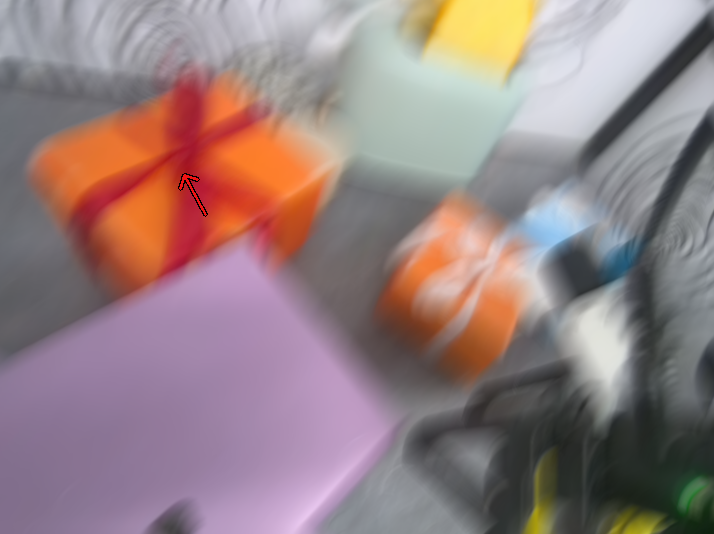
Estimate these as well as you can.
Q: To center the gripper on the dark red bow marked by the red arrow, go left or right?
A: left
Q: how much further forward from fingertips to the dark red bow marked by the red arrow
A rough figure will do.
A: 25 centimetres
